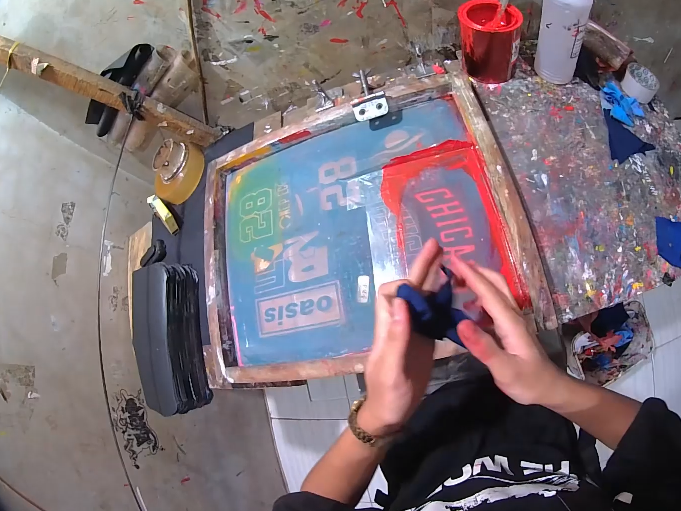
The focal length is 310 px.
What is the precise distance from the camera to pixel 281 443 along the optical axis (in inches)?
46.23

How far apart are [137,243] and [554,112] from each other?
1049 millimetres

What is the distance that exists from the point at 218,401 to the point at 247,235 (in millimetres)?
789

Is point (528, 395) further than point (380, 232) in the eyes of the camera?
No

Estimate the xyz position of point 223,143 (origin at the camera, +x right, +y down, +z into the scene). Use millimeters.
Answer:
(-302, -268, 693)

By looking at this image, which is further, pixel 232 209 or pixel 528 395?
pixel 232 209

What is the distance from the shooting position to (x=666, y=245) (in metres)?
0.284

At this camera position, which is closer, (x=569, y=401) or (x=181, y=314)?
(x=569, y=401)

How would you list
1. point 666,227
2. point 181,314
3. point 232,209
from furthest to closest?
point 232,209, point 181,314, point 666,227

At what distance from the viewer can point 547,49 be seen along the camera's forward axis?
0.354 m

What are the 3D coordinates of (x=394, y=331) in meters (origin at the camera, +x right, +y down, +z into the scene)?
(0.041, 0.060, 0.233)

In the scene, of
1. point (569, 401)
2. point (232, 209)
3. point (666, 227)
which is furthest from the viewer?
point (232, 209)

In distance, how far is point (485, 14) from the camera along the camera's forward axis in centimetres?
38.4

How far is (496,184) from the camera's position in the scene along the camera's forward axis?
0.390 metres

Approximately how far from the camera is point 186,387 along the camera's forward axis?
509mm

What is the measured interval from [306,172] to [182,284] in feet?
1.095

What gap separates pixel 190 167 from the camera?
2.145 feet

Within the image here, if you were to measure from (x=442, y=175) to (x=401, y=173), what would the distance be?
6.8 cm

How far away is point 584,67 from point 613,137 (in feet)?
0.564

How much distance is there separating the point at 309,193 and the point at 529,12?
0.584m

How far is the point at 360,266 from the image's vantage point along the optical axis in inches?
18.83

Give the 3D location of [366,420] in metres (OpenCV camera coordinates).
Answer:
(0.018, 0.151, 0.254)

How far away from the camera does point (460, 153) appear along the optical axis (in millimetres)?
452
